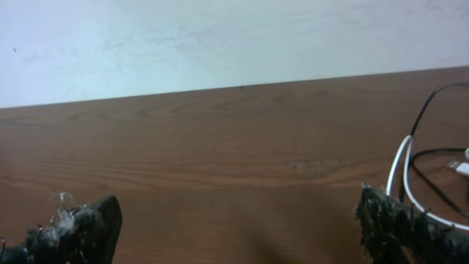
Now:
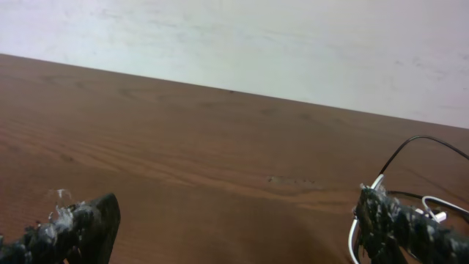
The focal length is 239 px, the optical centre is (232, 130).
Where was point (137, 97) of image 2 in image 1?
[153, 115]
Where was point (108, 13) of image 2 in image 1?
[110, 44]
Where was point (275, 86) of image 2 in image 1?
[283, 71]
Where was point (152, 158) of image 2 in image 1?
[177, 170]
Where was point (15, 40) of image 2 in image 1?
[40, 90]
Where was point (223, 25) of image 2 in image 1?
[217, 25]
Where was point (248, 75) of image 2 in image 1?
[254, 67]
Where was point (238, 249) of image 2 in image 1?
[274, 241]
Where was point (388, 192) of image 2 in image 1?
[425, 152]
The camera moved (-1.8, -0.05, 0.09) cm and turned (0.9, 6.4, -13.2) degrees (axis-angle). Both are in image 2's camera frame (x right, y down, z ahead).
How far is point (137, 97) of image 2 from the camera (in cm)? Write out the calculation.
Same point in image 1: (153, 115)
Lens distortion: small
With the camera's turn undone = (153, 115) rotated by (-0.9, -6.4, 13.2) degrees = (128, 97)
Parallax in x = 128 - 137 = -9 px, too small to triangulate
Depth ~ 52.4 cm
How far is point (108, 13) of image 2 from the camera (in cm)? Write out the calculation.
Same point in image 1: (110, 44)
Lens distortion: small
With the camera's turn undone = (110, 44) rotated by (-0.9, -6.4, 13.2) degrees = (100, 13)
Parallax in x = 100 - 108 = -8 px, too small to triangulate
Depth ~ 55.6 cm
